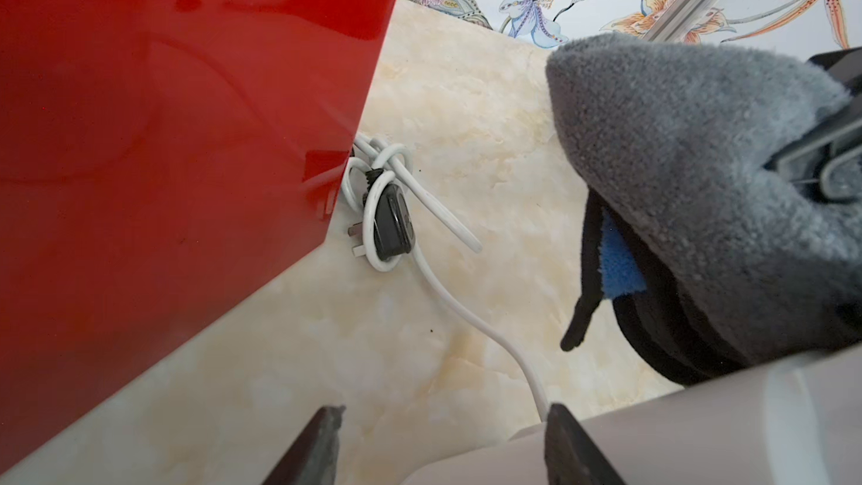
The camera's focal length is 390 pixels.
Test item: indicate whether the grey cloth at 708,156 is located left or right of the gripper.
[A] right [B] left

A

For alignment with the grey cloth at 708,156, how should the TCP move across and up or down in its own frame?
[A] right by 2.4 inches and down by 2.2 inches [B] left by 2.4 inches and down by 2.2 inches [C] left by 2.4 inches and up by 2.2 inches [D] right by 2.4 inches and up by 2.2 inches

D

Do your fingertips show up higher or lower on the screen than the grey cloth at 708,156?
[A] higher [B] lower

B

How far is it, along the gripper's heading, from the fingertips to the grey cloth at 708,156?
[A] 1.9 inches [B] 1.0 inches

B

